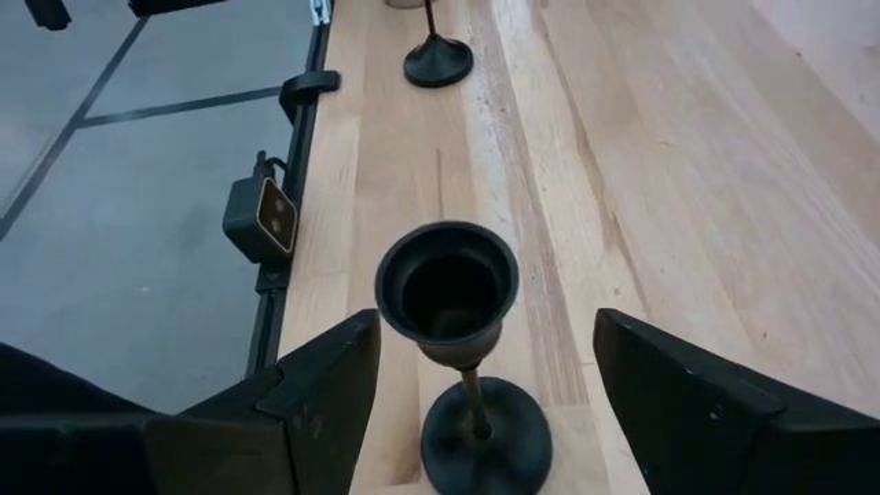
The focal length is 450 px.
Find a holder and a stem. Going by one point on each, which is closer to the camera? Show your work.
Holder: pixel (451, 343), depth ≈ 9.7 cm
Stem: pixel (439, 58), depth ≈ 42.2 cm
Comparison: 9.7 < 42.2
Closer to the camera: holder
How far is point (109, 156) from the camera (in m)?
2.025
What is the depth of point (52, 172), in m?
2.013
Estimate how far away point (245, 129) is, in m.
1.978
